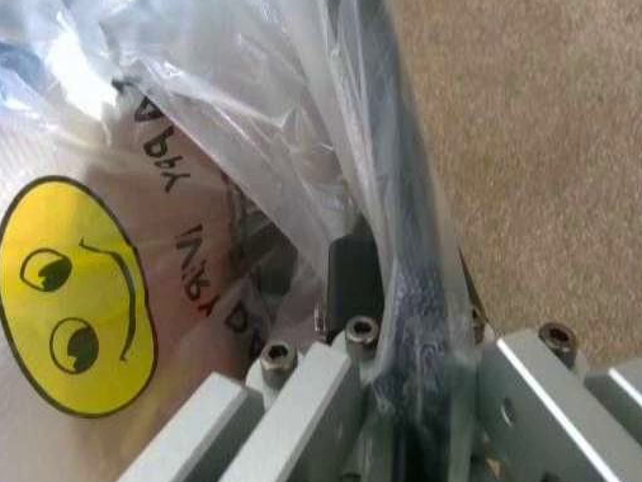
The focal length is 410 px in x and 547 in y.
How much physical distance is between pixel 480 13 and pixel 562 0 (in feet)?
0.216

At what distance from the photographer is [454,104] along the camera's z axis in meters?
0.364

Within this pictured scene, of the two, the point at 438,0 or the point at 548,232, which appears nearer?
the point at 548,232

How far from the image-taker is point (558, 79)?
0.320 metres

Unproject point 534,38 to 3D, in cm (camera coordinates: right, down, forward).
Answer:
(18.0, -12.7, 33.2)

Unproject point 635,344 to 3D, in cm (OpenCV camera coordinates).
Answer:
(22.4, 5.5, 28.3)

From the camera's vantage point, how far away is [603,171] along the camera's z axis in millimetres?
301

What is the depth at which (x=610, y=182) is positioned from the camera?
297mm

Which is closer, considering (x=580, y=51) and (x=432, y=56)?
(x=580, y=51)

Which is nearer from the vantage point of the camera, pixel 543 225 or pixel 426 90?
pixel 543 225

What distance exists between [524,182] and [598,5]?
11.8 centimetres

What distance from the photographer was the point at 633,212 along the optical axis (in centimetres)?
28.9

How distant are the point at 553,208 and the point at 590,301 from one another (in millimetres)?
59

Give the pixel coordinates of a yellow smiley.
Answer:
(70,298)

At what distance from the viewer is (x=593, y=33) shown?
0.309 m

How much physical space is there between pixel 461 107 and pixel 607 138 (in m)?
0.115

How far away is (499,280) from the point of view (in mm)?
335

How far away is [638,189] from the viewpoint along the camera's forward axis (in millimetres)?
288
